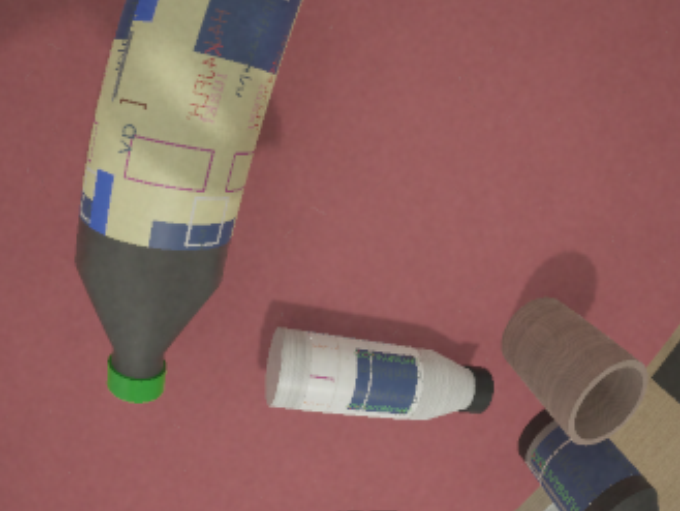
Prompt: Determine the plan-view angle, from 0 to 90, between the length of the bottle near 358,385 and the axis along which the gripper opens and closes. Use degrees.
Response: 18

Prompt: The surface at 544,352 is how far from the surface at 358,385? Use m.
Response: 0.110

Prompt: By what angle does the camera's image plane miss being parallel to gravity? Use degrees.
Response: 67

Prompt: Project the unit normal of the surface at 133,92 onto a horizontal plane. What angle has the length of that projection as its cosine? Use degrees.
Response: 64

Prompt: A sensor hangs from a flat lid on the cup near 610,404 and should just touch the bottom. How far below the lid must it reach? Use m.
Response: 0.075

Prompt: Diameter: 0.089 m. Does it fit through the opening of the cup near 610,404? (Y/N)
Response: N

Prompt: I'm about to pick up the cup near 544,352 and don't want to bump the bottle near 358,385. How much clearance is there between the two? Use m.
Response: 0.019

